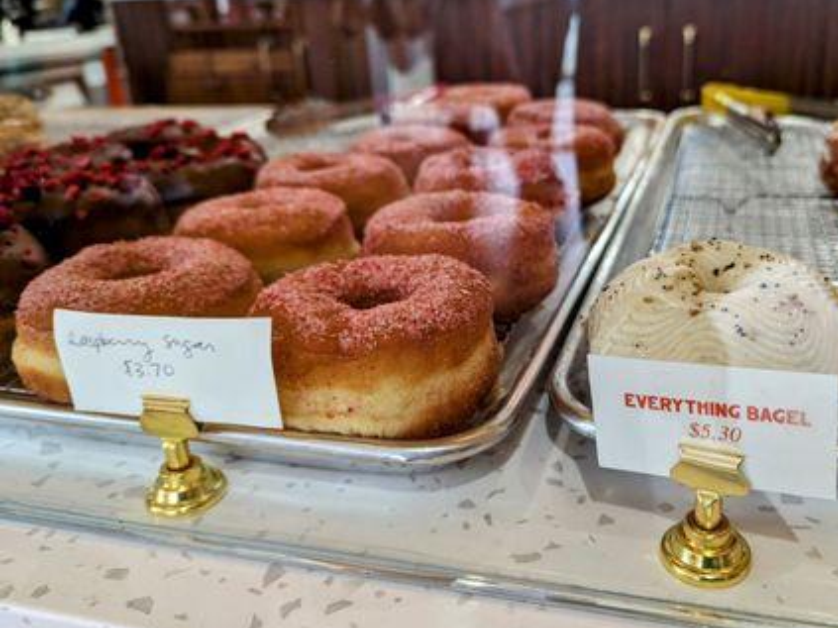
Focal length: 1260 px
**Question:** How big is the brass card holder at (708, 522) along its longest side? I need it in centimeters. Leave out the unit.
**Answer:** 4.7

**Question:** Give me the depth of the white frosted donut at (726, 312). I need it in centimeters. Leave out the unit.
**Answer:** 46.9

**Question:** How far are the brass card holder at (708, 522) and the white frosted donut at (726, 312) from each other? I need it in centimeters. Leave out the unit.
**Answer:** 7.9

